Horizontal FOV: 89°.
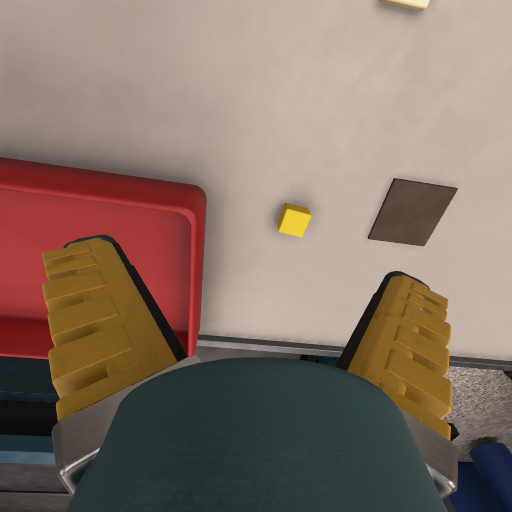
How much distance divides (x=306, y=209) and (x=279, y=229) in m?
0.045

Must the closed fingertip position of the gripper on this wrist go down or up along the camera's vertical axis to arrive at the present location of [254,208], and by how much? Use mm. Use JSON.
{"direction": "up", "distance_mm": 76}

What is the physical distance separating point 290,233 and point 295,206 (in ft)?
0.119

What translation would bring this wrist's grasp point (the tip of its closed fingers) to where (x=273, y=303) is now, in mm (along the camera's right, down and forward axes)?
(31, 71, 329)

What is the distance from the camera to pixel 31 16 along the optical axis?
0.242 meters

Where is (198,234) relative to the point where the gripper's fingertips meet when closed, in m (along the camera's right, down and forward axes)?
(-0.065, -0.036, 0.177)

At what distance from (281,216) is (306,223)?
3.5 centimetres

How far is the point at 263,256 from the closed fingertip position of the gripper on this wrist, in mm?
277

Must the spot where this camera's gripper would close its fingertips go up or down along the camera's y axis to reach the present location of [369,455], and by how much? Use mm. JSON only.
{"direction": "down", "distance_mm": 16}

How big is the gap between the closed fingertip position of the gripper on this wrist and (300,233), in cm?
24.0

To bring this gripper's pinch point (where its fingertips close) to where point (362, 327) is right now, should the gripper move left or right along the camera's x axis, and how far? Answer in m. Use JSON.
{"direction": "right", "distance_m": 0.035}

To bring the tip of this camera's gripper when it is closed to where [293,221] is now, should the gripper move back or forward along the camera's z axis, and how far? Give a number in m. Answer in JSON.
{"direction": "forward", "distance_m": 0.219}

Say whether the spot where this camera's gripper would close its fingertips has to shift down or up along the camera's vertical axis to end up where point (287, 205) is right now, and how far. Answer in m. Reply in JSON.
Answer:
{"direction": "up", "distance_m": 0.078}

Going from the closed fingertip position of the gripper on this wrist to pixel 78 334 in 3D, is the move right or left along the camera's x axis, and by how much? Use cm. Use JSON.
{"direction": "left", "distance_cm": 4.3}

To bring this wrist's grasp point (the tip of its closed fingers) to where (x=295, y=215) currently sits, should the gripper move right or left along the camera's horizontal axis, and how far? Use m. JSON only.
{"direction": "right", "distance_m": 0.052}

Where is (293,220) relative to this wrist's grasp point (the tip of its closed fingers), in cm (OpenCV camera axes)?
(5.0, -5.8, 21.8)

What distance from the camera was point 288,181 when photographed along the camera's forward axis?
0.332 meters

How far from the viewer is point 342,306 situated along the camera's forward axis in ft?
1.492

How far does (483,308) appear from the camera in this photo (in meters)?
0.465

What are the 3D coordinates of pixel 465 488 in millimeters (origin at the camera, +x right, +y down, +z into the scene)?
(2309, 2562, 2834)
